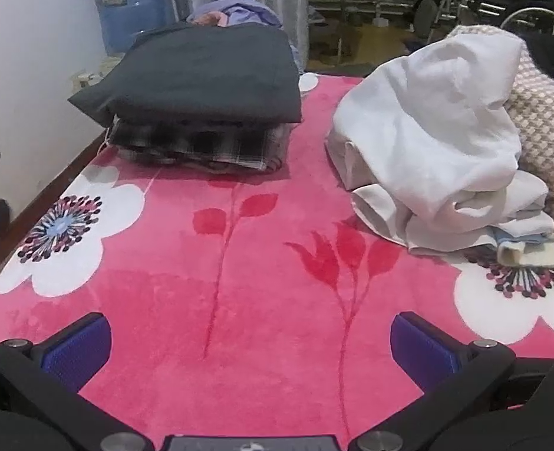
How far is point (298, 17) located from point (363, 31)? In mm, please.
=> Roughly 1177 millimetres in a straight line.
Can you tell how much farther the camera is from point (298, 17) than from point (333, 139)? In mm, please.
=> The gap is 894 millimetres.
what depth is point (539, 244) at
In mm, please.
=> Approximately 449 millimetres.
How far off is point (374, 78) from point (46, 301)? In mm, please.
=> About 510 millimetres apart.
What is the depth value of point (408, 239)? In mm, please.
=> Point (408, 239) sits about 468 millimetres away.
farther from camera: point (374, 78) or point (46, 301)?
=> Point (374, 78) sits farther back.
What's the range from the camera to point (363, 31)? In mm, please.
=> About 2490 millimetres.
